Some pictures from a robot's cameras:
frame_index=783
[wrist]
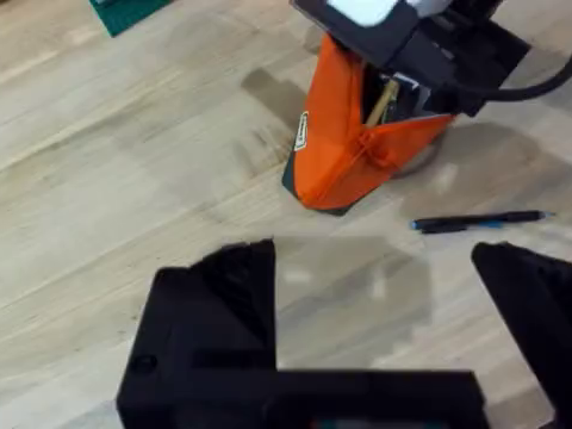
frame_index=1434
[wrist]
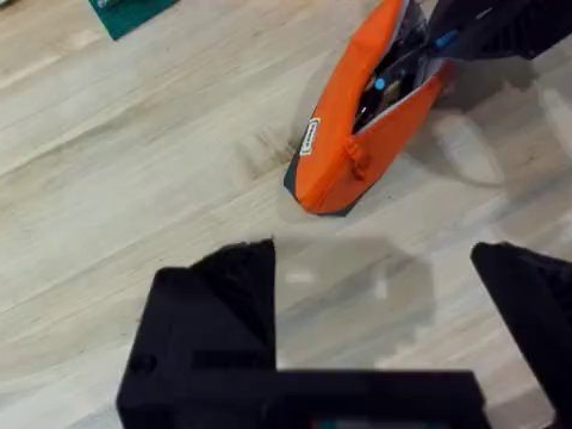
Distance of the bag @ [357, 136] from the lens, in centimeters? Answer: 38.5 cm.
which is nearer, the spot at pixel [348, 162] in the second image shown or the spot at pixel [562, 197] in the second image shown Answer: The spot at pixel [348, 162] in the second image shown.
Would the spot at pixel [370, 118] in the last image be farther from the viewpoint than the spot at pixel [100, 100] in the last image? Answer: No.
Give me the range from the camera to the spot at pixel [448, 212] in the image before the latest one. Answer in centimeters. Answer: 46.3 cm.
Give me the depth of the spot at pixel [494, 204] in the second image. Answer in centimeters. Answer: 46.3 cm.
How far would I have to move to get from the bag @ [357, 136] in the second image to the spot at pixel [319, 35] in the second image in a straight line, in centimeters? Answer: 16.8 cm.
